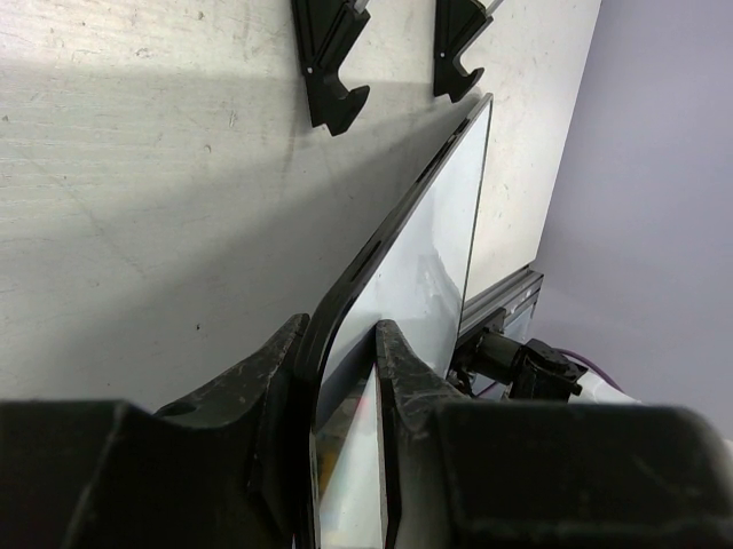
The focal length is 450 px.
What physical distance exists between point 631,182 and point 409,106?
1.811ft

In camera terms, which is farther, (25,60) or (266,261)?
(266,261)

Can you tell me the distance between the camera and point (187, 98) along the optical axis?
0.647 feet

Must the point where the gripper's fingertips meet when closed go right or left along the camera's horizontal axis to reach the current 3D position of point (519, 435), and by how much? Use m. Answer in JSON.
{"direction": "right", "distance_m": 0.017}

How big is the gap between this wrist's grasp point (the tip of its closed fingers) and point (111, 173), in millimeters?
117

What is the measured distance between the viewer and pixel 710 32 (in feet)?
2.027

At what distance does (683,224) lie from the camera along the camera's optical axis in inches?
27.13

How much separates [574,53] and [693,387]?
571 millimetres

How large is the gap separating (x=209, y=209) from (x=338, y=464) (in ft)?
0.477

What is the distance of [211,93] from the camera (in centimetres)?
20.6

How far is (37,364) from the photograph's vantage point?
7.18 inches

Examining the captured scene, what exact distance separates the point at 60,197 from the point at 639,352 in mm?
870

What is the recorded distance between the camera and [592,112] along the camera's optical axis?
28.37 inches

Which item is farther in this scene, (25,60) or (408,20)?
(408,20)

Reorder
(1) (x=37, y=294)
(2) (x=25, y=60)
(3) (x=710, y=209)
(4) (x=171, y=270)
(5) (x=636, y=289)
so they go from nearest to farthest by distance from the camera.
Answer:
(2) (x=25, y=60) < (1) (x=37, y=294) < (4) (x=171, y=270) < (3) (x=710, y=209) < (5) (x=636, y=289)

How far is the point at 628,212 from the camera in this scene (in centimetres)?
72.9

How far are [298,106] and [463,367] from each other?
0.456 meters

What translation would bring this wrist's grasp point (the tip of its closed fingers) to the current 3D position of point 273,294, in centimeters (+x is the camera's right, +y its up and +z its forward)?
(-4.8, 0.7, 13.2)

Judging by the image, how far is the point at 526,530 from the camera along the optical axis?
0.096ft

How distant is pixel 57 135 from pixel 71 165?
0.038 feet

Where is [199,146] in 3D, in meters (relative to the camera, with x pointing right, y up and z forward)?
(-0.074, 0.062, 0.210)

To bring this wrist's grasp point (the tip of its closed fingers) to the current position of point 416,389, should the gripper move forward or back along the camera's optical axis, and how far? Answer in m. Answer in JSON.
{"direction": "back", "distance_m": 0.062}

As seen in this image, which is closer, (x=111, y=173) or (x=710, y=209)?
(x=111, y=173)

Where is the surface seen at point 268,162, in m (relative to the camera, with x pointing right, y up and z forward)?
(-0.049, 0.063, 0.245)

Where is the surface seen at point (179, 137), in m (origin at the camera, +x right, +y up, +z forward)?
(-0.080, 0.063, 0.201)

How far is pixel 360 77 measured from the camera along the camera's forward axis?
28.3cm

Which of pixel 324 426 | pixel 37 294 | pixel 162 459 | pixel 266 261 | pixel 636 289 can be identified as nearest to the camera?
pixel 162 459
